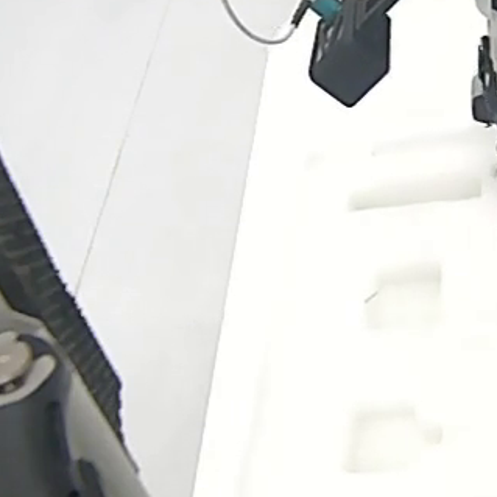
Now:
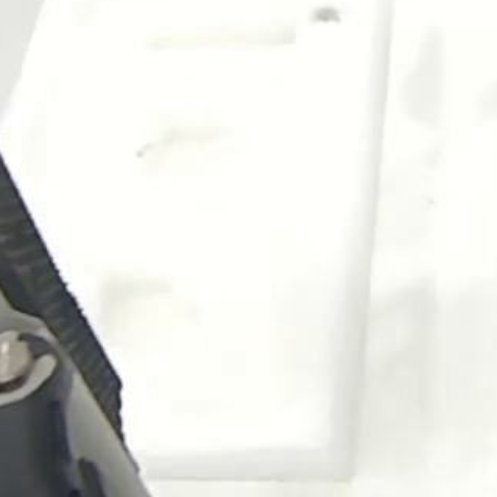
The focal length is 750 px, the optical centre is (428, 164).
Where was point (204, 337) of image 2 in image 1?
[431, 456]
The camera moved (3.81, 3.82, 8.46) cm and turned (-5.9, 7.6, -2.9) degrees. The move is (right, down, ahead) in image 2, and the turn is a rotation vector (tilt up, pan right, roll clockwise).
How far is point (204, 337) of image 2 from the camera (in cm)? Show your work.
Same point in image 1: (431, 456)
Lens distortion: small
With the camera's turn undone = (431, 456) rotated by (5.9, -7.6, 2.9) degrees = (320, 370)
Shift in x = 320 - 204 = 116 px
Pixels from centre = 320 - 428 = -108 px
Depth = (focal length * move right - pixels from centre * move ahead) / shift = (750 * 3.81 - (-108) * 8.46) / 116 = (2857.5 - (-913.68)) / 116 = 3771.18 / 116 = 32.5 cm
